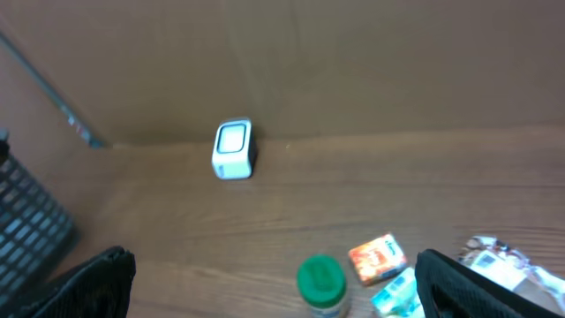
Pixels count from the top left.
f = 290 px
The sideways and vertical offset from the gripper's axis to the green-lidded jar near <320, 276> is 2.1 in right and 9.2 in down.
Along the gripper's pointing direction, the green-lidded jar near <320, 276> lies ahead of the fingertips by 8.3 in.
